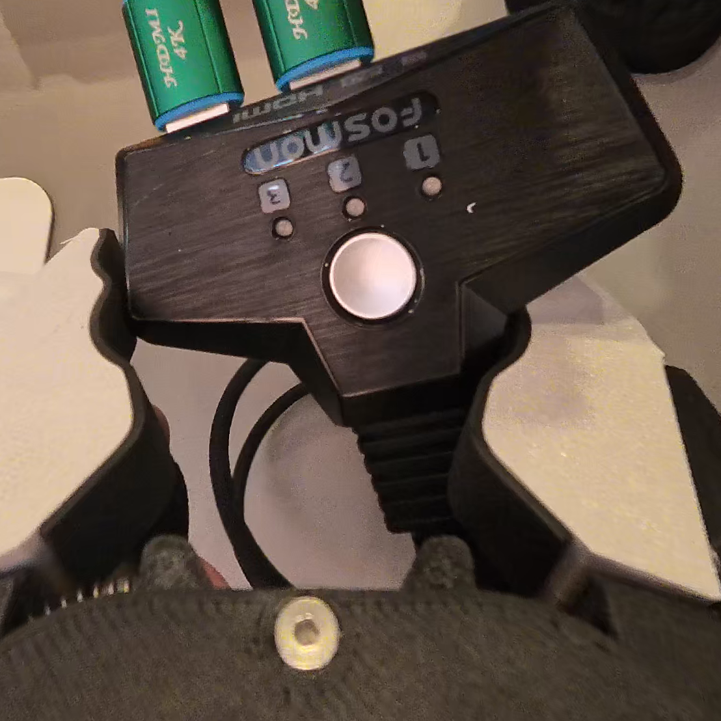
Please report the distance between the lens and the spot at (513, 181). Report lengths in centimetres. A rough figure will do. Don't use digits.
Eight centimetres

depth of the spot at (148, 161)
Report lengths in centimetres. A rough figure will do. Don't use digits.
Nine centimetres

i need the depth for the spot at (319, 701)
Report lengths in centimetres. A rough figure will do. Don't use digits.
Five centimetres

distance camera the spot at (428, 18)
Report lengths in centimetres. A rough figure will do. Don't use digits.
Thirty centimetres

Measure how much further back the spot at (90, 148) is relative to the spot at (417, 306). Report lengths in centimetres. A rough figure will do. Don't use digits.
Twenty-one centimetres

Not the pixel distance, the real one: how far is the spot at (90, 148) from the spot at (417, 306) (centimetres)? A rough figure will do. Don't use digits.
Thirty centimetres

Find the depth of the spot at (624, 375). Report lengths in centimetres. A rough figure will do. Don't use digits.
Nine centimetres

